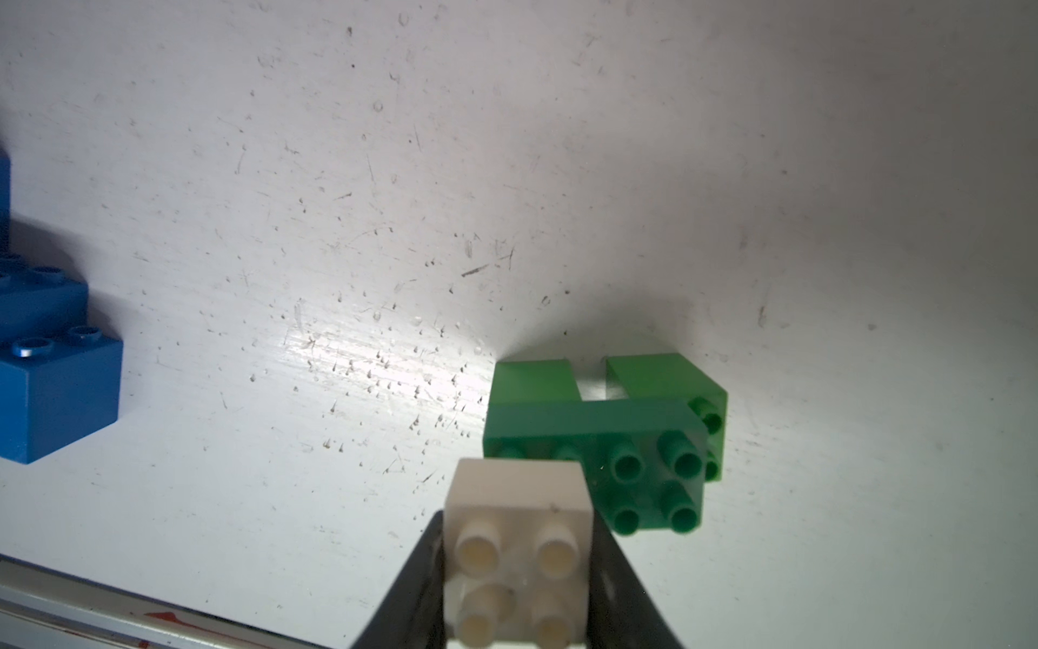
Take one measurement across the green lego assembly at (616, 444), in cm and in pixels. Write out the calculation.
True size ≈ 6.5 cm
Opposite edges: (483, 447), (711, 443)
Apparent size = √((711 − 483)² + (447 − 443)²) = 228 px
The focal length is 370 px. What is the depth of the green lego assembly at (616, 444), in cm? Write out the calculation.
Distance from the camera = focal length × true size / apparent size = 370 × 6.5 / 228 = 10.5 cm
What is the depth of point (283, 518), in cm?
17.7
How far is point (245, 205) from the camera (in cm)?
14.3
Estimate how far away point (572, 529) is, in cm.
7.6
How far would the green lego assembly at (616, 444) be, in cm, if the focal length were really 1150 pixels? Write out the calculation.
Distance from the camera = focal length × true size / apparent size = 1150 × 6.5 / 228 = 32.8 cm
